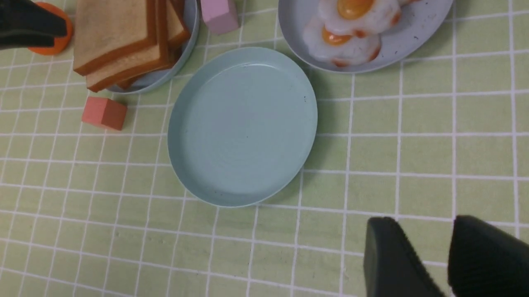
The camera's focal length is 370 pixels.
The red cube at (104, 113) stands 0.034 m high.
